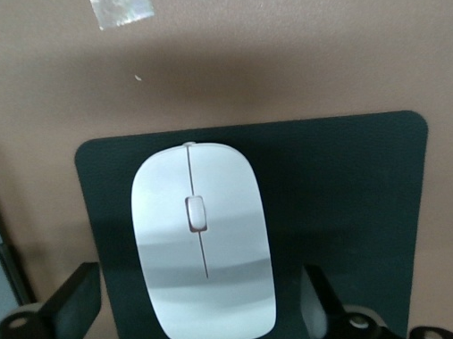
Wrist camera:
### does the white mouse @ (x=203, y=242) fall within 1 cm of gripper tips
No

